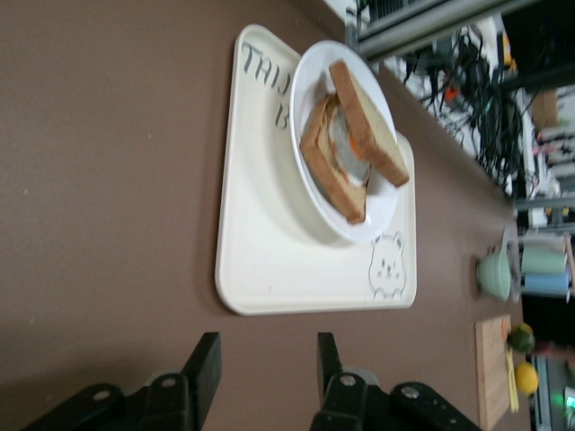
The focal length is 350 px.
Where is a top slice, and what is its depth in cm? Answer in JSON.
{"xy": [378, 148], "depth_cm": 35.5}
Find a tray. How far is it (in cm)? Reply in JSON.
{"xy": [282, 262], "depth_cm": 33.8}
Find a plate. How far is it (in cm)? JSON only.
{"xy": [312, 84], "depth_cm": 38.1}
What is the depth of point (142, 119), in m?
0.25
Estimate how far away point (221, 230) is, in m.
0.28
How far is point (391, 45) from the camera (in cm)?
45.9
